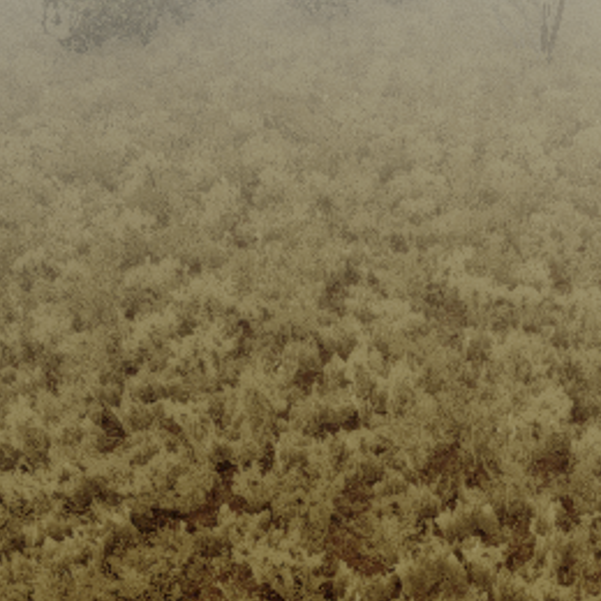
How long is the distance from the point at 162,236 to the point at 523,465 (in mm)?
6515

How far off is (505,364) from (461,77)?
9.75 m

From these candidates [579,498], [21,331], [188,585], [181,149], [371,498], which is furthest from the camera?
[181,149]

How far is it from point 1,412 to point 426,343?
4.08 m

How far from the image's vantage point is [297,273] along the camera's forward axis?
29.2ft

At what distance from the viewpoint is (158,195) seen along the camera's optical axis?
11.1 meters

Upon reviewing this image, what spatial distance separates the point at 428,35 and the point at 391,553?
14945mm

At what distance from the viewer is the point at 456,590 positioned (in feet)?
17.5

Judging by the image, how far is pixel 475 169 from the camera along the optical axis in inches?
413

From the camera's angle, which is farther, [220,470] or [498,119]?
[498,119]

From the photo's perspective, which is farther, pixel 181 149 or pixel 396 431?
pixel 181 149

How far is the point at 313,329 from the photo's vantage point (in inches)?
310

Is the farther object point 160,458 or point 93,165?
point 93,165

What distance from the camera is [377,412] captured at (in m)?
7.18

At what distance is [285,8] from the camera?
2110 centimetres

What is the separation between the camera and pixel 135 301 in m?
9.57

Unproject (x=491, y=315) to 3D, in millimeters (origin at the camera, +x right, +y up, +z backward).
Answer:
(2117, -166, -7894)

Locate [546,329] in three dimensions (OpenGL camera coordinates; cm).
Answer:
(265, -31, -758)

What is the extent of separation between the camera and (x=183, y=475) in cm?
668

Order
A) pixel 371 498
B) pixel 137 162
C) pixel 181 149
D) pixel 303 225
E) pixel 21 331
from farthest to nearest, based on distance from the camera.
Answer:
1. pixel 181 149
2. pixel 137 162
3. pixel 303 225
4. pixel 21 331
5. pixel 371 498

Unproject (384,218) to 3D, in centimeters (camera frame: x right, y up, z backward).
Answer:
(118, 109, -994)

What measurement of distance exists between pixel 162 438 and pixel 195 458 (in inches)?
28.5

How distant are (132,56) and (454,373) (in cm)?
1339
